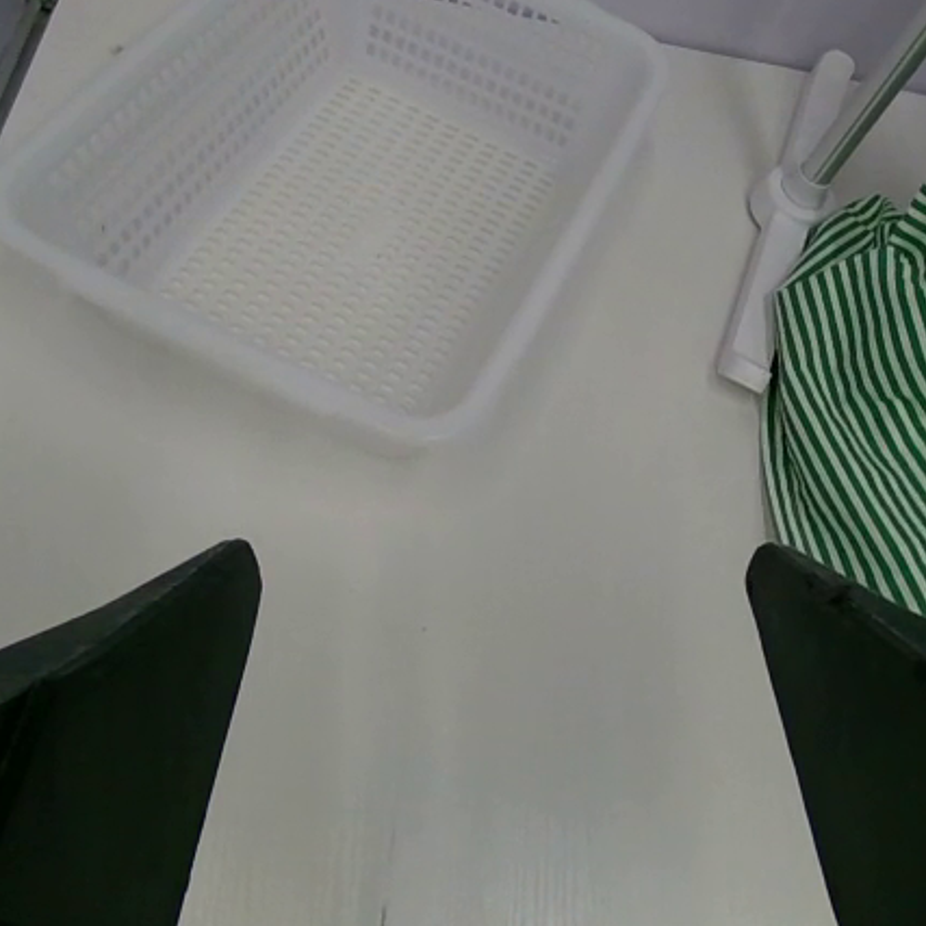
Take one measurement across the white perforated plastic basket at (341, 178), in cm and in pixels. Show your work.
Actual span ≈ 26.5 cm
Opposite edges: (131, 48), (571, 268)
Apparent span = √((571 − 131)² + (268 − 48)²) = 492 px
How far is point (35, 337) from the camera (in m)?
0.476
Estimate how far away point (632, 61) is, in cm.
54.5
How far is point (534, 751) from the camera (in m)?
0.426
